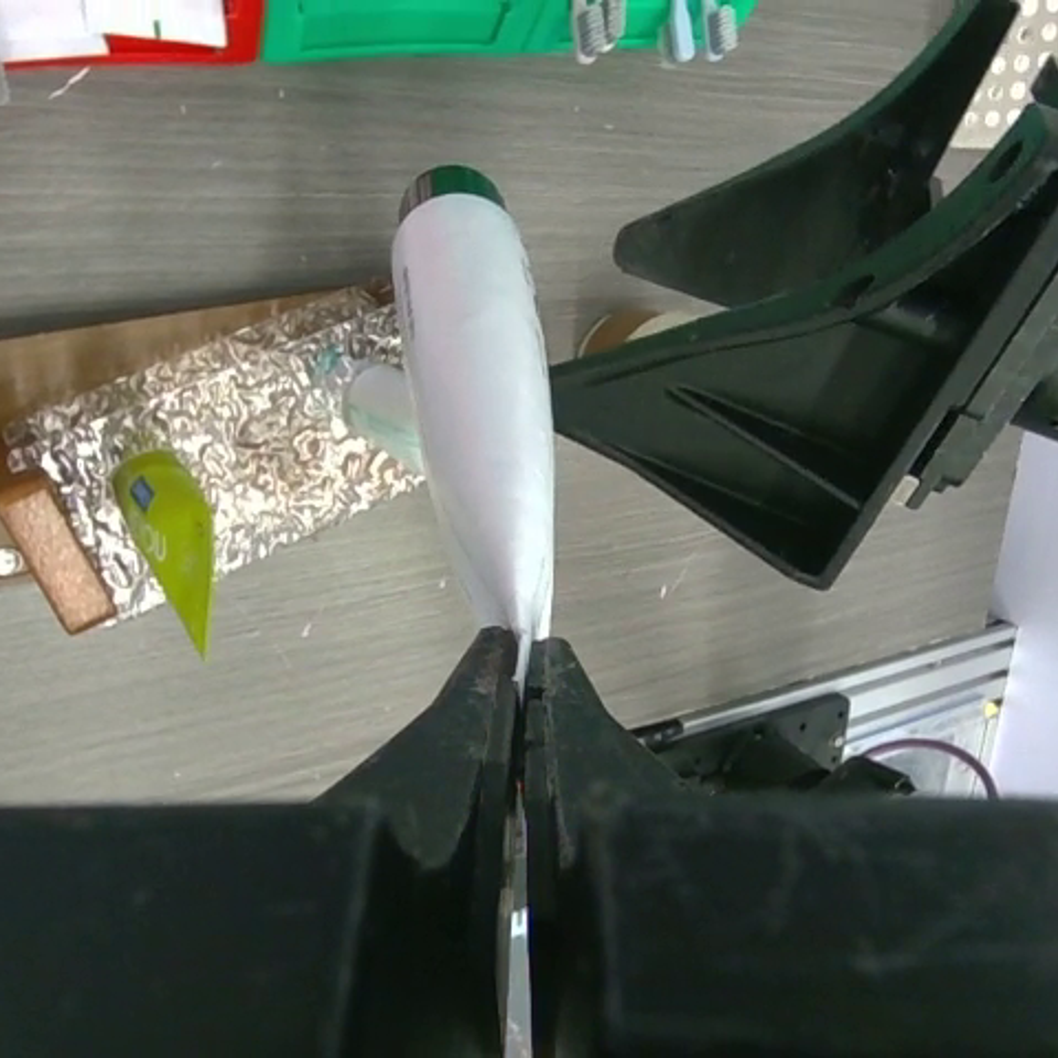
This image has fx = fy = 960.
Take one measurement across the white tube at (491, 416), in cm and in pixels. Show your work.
Physical size ≈ 2.3 cm
Opposite edges: (420, 428), (549, 407)
Size in the image = √((549 - 420)² + (428 - 407)²) = 131 px
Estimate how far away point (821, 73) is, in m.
0.56
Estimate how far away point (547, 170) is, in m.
0.49
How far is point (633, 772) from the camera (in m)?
0.09
